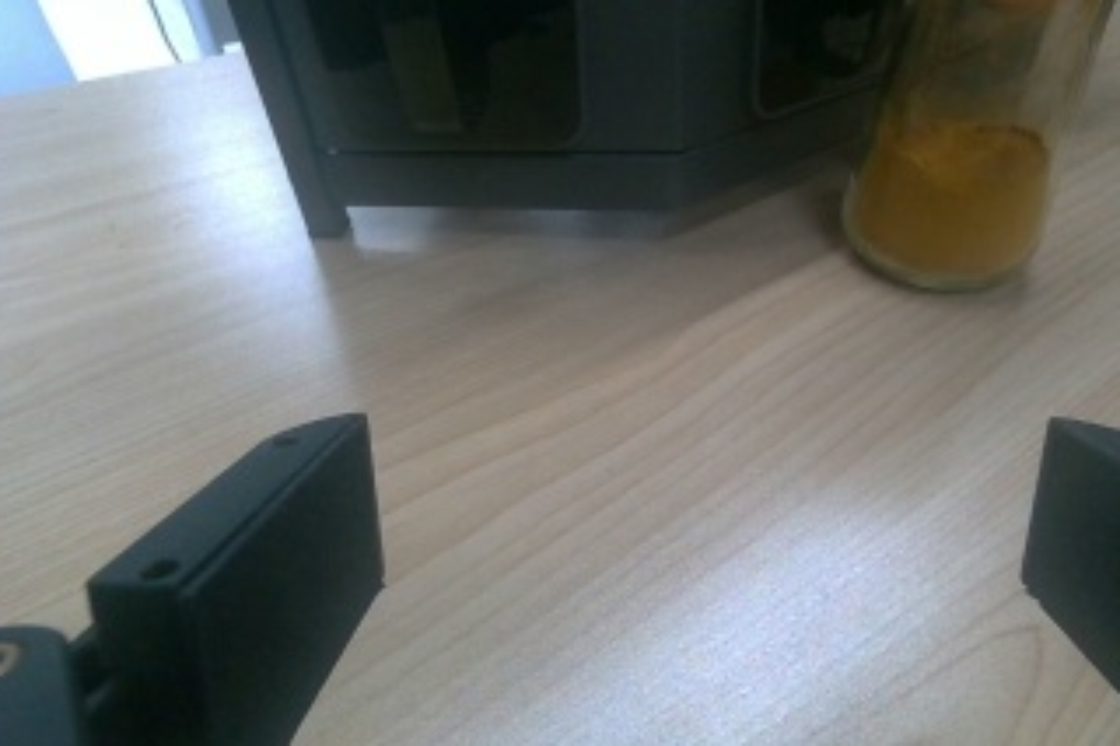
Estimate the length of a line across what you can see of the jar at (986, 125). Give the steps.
Actual size ≈ 4.8 cm
Edges: (887, 95), (1055, 146)
Size in pixels = √((1055 - 887)² + (146 - 95)²) = 176 px
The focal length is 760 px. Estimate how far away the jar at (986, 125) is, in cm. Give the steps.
Depth = focal length · actual size / size in pixels = 760 · 4.8 / 176 = 20.7 cm
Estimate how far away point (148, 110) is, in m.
0.36
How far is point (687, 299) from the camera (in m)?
0.24
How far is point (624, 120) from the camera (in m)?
0.23
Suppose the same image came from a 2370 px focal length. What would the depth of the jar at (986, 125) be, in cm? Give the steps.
Depth = focal length · actual size / size in pixels = 2370 · 4.8 / 176 = 64.6 cm
